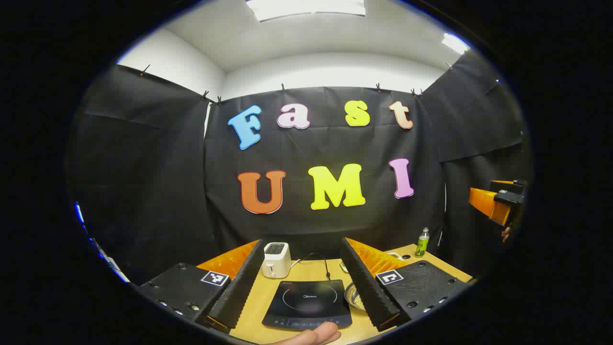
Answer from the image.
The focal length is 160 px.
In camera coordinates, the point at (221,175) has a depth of 905 millimeters.
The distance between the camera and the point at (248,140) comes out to 963 millimeters.
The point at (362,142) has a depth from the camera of 950 millimeters.
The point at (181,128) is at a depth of 722 millimeters.
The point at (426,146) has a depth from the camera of 867 millimeters.
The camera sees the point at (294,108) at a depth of 1004 millimeters.
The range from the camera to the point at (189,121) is 788 millimeters.
